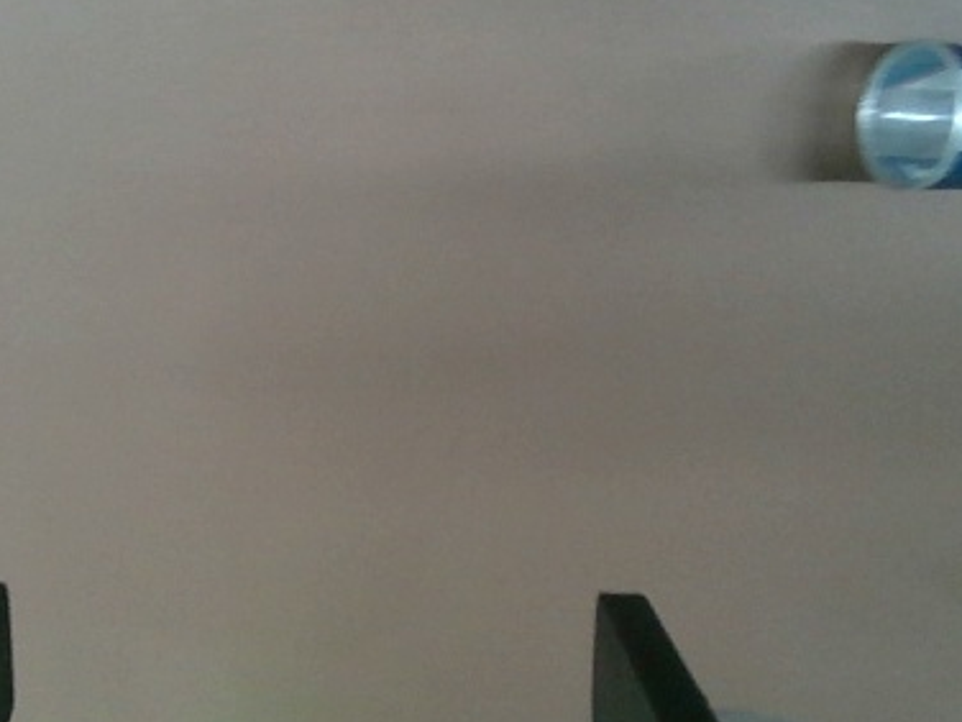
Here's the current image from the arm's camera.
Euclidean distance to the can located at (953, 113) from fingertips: 0.44 m
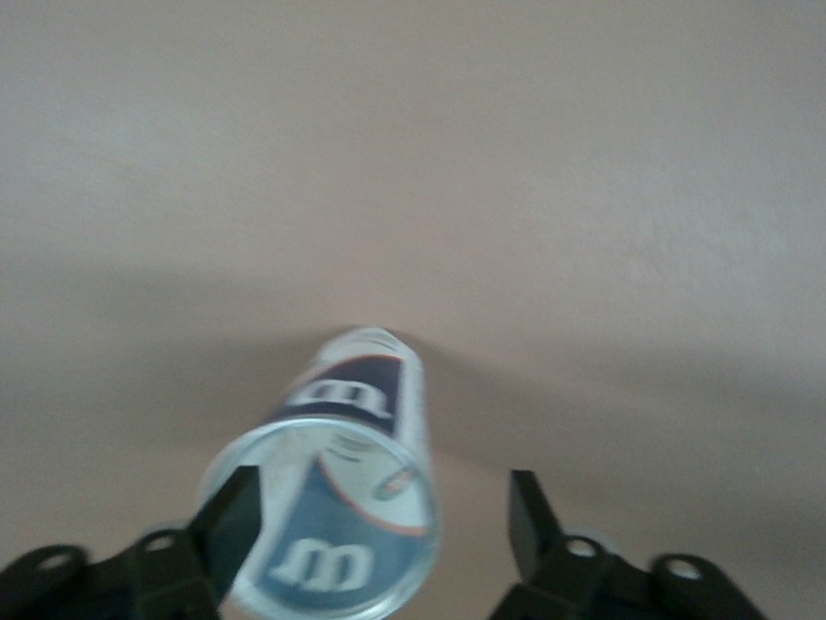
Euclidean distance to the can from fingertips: 0.04 m
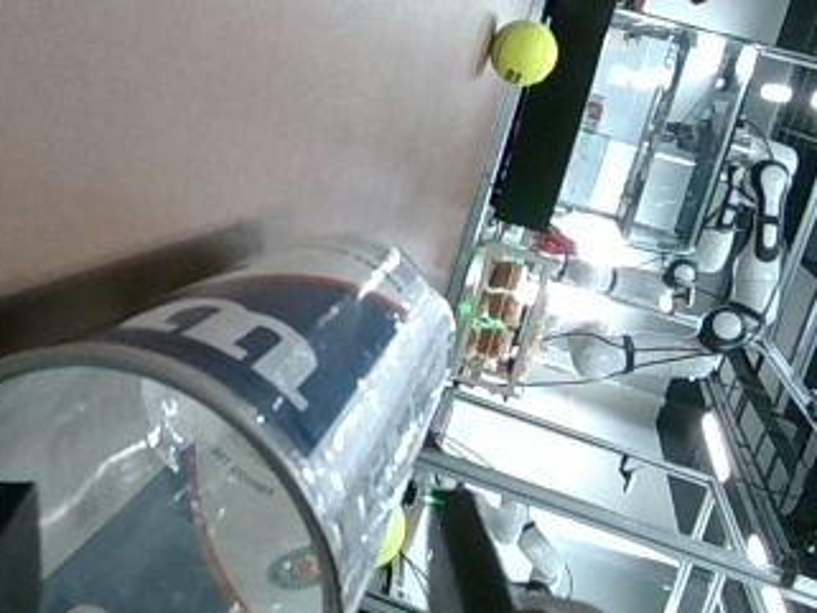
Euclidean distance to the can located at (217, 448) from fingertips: 0.06 m
